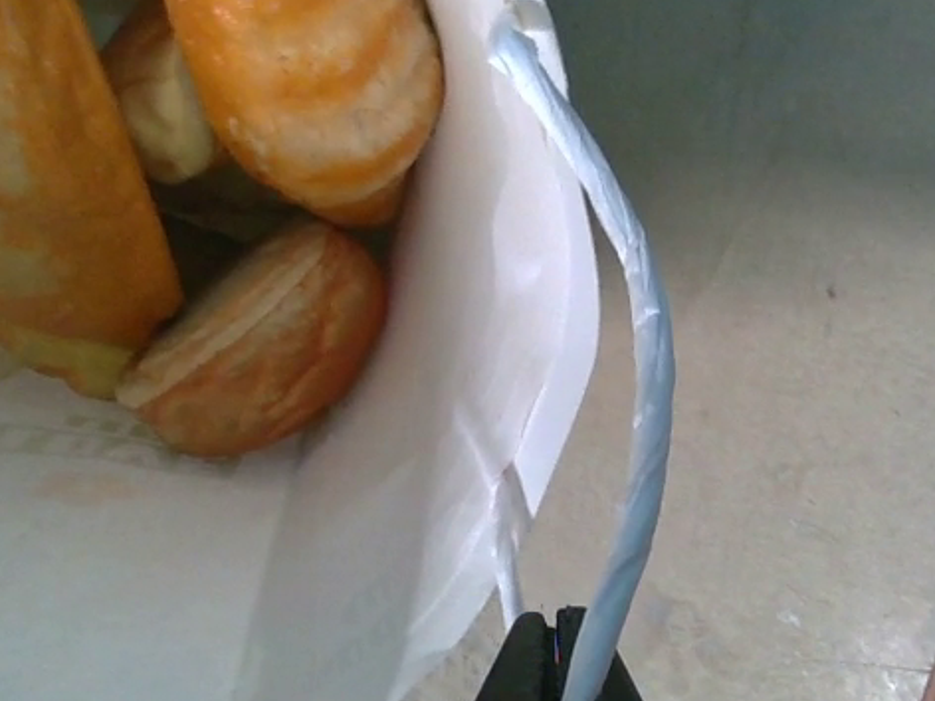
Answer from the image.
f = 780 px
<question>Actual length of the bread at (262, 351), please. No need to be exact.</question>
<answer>That's around 7 centimeters.</answer>
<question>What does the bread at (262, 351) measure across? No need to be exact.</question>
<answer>About 4 centimeters.</answer>
